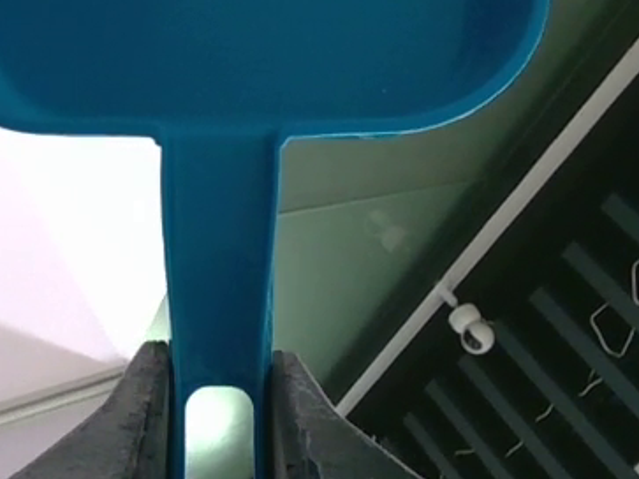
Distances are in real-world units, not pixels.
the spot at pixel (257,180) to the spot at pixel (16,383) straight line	1.025m
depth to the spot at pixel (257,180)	0.132m
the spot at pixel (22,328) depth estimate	0.946m
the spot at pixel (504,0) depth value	0.146m
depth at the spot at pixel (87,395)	1.145m
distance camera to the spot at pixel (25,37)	0.131m
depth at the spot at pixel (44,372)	1.062m
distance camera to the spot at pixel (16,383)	1.039m
